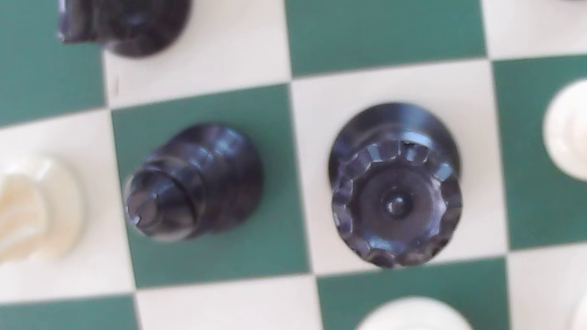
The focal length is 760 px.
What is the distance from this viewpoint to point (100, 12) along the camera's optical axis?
4.54 inches

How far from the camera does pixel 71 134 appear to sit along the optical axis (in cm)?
14.7

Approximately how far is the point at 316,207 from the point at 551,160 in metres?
0.04

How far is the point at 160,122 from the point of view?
14.5 cm

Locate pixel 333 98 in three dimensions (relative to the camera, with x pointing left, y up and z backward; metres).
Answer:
(-0.007, 0.012, -0.140)

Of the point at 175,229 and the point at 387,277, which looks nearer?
the point at 175,229

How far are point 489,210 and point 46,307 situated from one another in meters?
0.09

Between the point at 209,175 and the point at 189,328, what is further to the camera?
the point at 189,328

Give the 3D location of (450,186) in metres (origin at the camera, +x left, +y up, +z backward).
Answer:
(-0.019, -0.003, -0.091)

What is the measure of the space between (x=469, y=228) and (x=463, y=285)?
1.1 centimetres

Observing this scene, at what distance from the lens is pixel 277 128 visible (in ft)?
0.47

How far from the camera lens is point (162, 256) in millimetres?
147

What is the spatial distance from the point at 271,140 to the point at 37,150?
0.166 feet

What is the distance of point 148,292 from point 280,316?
0.090 ft

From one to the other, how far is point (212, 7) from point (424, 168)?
6.8cm

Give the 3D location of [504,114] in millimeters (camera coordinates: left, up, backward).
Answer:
(-39, 10, -136)

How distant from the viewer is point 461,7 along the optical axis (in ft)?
0.45

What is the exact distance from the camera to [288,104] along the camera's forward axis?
5.57 inches

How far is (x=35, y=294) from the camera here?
152 mm

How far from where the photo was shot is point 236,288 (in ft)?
0.48

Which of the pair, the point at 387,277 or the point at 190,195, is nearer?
the point at 190,195
